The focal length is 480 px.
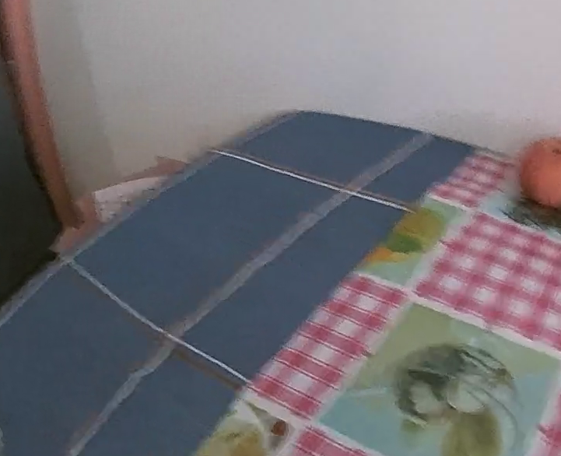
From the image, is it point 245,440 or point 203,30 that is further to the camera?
point 203,30

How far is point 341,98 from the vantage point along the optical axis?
2.013 feet

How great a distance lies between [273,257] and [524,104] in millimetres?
310

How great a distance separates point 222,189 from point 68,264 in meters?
0.172

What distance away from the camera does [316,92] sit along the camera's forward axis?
0.637 m

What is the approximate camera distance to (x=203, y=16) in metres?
0.709

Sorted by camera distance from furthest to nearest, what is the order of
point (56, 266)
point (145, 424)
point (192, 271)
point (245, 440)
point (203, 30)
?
point (203, 30)
point (56, 266)
point (192, 271)
point (145, 424)
point (245, 440)

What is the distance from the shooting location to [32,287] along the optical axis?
0.427m

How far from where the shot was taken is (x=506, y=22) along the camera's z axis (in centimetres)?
43.2

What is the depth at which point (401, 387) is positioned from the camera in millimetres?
260

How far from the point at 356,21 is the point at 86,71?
2.343 feet

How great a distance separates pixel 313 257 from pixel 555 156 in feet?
0.760

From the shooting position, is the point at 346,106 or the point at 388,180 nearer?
the point at 388,180

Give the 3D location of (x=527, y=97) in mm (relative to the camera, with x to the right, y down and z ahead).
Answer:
(245, -154, 450)

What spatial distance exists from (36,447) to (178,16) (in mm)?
679

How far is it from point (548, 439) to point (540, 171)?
0.255 metres

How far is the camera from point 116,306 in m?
0.373

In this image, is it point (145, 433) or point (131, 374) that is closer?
point (145, 433)

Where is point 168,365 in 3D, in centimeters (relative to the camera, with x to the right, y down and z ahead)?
(-7.8, 8.7, 30.9)

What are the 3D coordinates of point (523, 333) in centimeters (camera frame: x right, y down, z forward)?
(15.6, 6.4, 27.5)

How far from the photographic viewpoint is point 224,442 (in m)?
0.251

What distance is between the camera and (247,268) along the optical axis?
0.379 metres

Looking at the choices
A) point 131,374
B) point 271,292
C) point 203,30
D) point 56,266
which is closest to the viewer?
point 131,374
